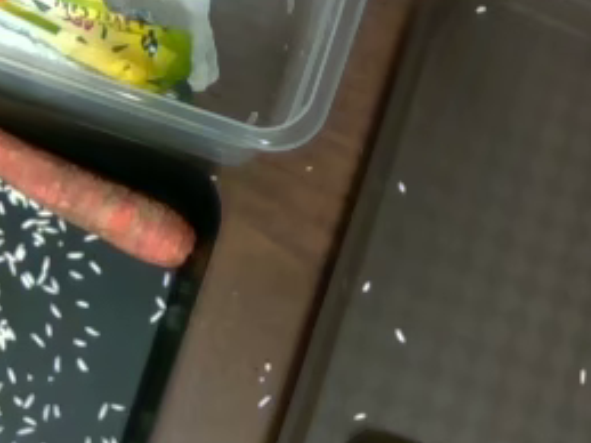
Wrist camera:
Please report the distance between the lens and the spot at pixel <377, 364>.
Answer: 35.3 centimeters
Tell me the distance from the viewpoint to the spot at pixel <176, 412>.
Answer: 33.7 centimeters
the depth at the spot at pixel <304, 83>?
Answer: 29.4 centimeters
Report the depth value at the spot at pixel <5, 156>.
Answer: 31.6 centimeters
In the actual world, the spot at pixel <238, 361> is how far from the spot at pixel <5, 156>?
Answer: 13.8 centimeters
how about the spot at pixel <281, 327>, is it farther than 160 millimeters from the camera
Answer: Yes
